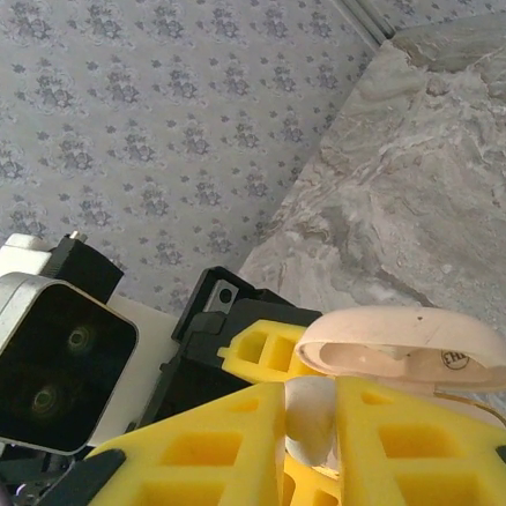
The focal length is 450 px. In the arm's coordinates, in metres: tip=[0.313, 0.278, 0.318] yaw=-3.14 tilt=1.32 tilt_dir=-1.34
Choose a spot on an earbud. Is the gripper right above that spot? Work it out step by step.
Earbud: pixel (311, 413)
Going straight down, the gripper lands at: (312, 399)
Error right in the image ≈ 0.003 m
Error up in the image ≈ -0.004 m
Image right, in the arm's axes = (cos(yaw), sin(yaw)) = (cos(-3.14), sin(-3.14)) = (-1.000, -0.002)
Image up, in the arm's axes = (-sin(yaw), cos(yaw)) = (0.002, -1.000)
Move = error right × image right + error up × image up = 0.003 × (-1.000, -0.002) + (-0.004) × (0.002, -1.000) = (-0.003, 0.004) m
New position = tip + move = (0.313, 0.278) + (-0.003, 0.004) = (0.310, 0.282) m
Length of the move = √((-0.003)² + 0.004²) = 0.005 m
Lined up (within 0.02 m)? 0.005 < 0.02, so yes
